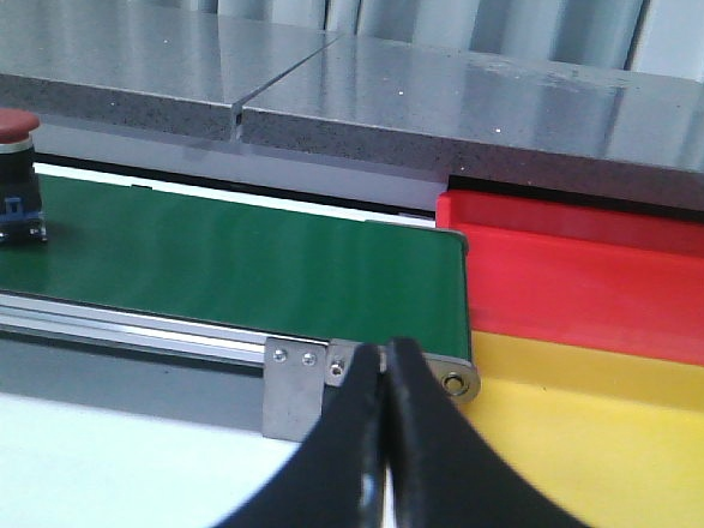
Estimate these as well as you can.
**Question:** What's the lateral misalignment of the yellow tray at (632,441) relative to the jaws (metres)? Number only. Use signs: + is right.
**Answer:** +0.149

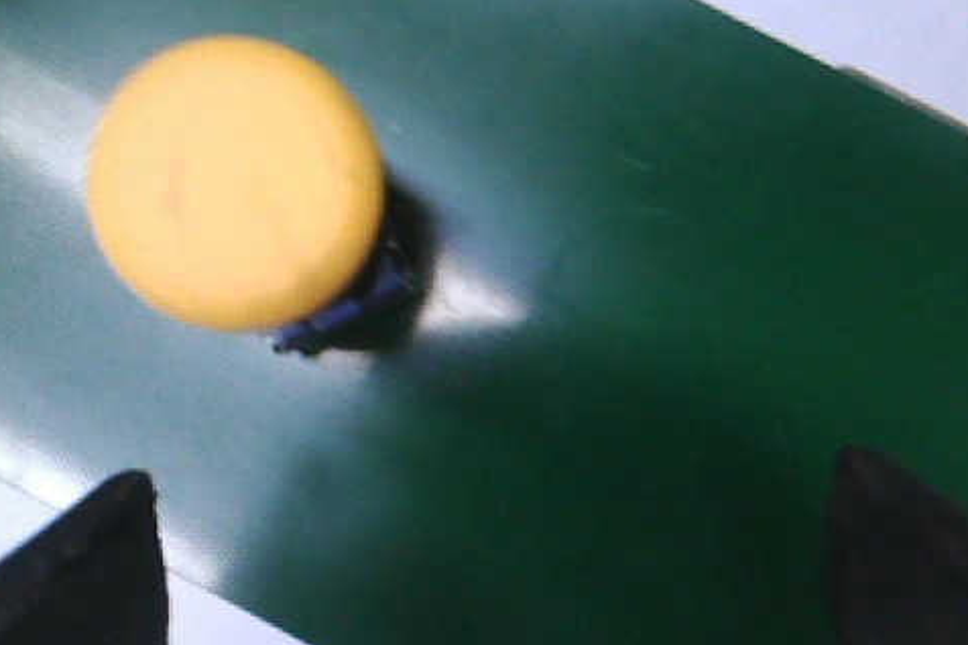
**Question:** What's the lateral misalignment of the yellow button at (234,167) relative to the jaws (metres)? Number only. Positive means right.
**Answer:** -0.034

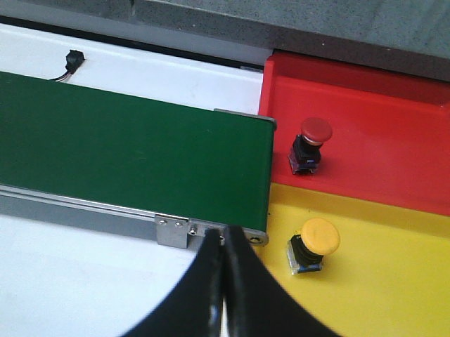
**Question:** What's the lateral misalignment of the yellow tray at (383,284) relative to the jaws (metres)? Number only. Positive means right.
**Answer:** +0.173

